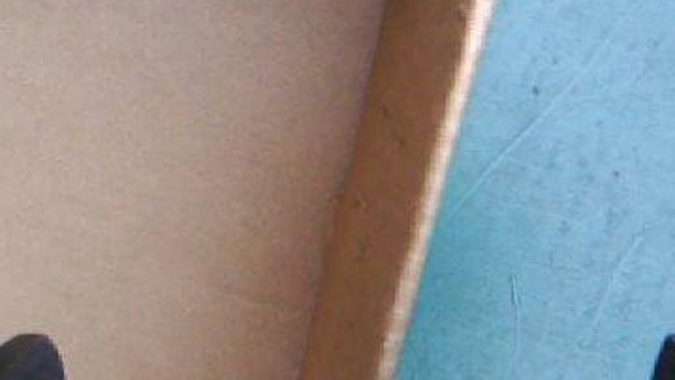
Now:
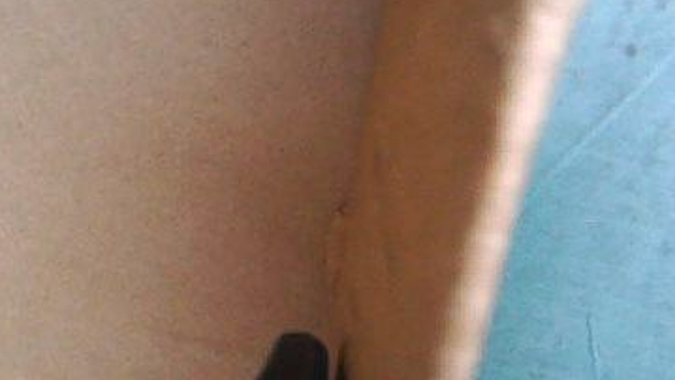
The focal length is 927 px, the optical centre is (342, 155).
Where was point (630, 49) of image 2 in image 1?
[536, 90]
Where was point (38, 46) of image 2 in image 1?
[144, 78]
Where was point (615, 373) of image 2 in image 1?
[534, 318]
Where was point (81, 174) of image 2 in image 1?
[167, 166]
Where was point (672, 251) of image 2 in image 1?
[570, 230]
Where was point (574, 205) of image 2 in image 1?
[503, 197]
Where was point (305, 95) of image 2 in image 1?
[322, 115]
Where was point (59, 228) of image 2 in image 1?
[148, 204]
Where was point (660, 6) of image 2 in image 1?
[557, 63]
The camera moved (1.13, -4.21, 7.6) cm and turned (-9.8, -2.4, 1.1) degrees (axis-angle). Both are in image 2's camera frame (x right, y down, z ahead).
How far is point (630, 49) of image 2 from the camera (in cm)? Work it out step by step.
Match in image 1: (536, 90)
Lens distortion: small
With the camera's turn undone = (536, 90) rotated by (9.8, 2.4, -1.1) degrees = (580, -79)
Parallax in y = -79 - 49 = -128 px
Pixels from centre = -79 - 155 = -234 px
Depth = (focal length * move down - pixels from centre * move ahead) / parallax = (927 * (-4.21) - (-234) * 7.6) / (-128) = (-3902.67 - (-1778.4)) / (-128) = -2124.27 / (-128) = 16.6 cm
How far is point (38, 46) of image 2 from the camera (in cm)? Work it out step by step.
Match in image 1: (144, 78)
Lens distortion: small
With the camera's turn undone = (144, 78) rotated by (9.8, 2.4, -1.1) degrees = (176, -81)
Parallax in x = 176 - 38 = 138 px
Pixels from centre = 176 - 342 = -166 px
Depth = (focal length * move right - pixels from centre * move ahead) / parallax = (927 * 1.13 - (-166) * 7.6) / 138 = (1047.51 - (-1261.6)) / 138 = 2309.11 / 138 = 16.7 cm
